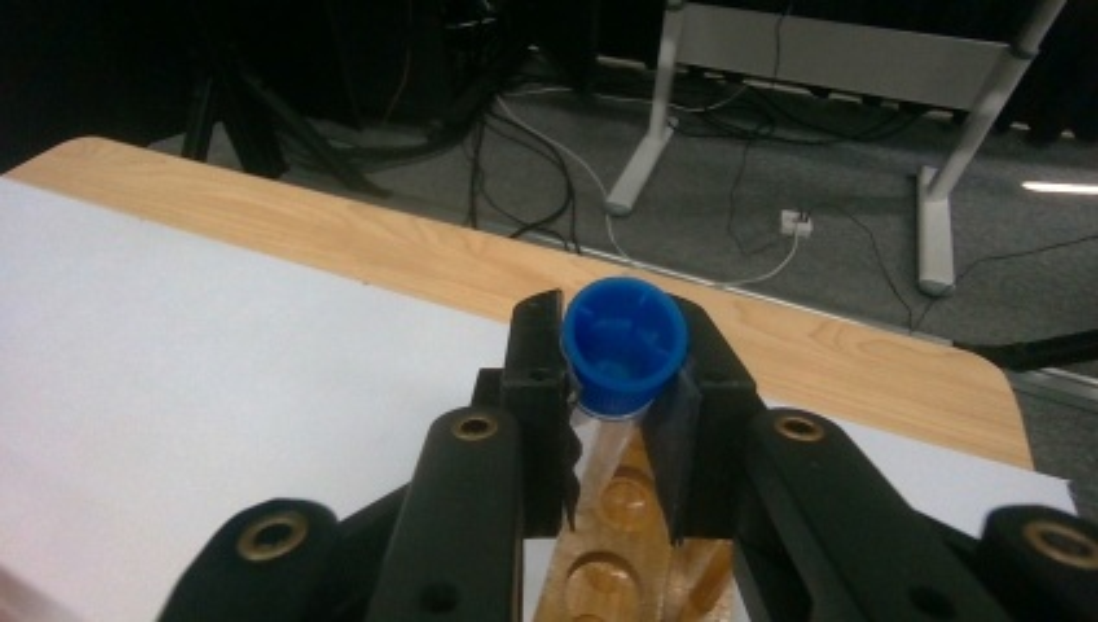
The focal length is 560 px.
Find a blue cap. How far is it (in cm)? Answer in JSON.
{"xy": [622, 338], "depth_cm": 9.7}
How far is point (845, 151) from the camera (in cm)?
163.8
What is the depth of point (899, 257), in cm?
132.9
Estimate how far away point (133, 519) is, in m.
0.26
